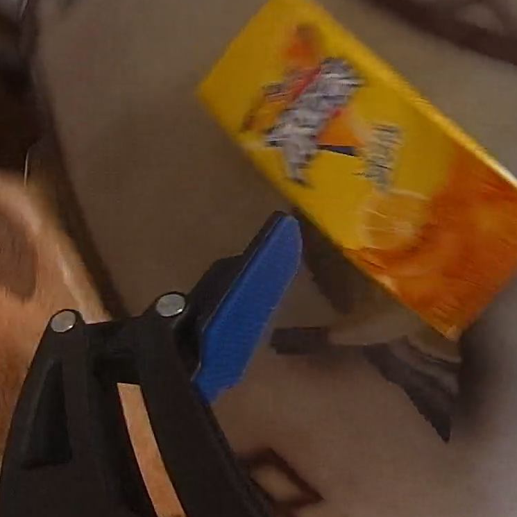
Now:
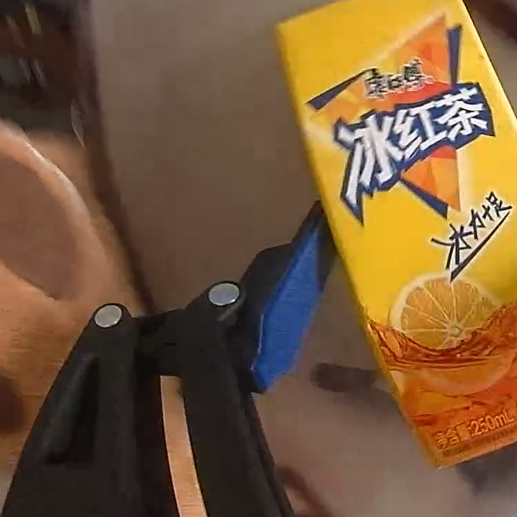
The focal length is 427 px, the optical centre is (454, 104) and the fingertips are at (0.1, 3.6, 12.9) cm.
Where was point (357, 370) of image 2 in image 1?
[312, 329]
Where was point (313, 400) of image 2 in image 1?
[275, 367]
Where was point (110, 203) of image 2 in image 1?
[72, 218]
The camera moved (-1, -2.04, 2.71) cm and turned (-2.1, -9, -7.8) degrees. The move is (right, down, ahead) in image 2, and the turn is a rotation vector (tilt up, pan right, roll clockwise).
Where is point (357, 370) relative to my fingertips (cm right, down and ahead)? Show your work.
In image 1: (312, 329)
Lens distortion: too large to triangulate
Estimated depth ≈ 13.6 cm
Right of the camera ≈ -3.7 cm
Down from the camera ≈ 10.1 cm
Offset = (right, down, depth) - fingertips = (-3.7, 10.1, 13.6) - (0.1, 3.6, 12.9) = (-3.8, 6.5, 0.7) cm
Would closing now pinch that exact spot? no
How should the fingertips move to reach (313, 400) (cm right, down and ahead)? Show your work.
In image 1: (275, 367)
Lens distortion: too large to triangulate
Estimated depth ≈ 13.5 cm
Right of the camera ≈ -5.7 cm
Down from the camera ≈ 11.9 cm
Offset = (right, down, depth) - fingertips = (-5.7, 11.9, 13.5) - (0.1, 3.6, 12.9) = (-5.8, 8.3, 0.6) cm
Would closing now pinch that exact spot? no
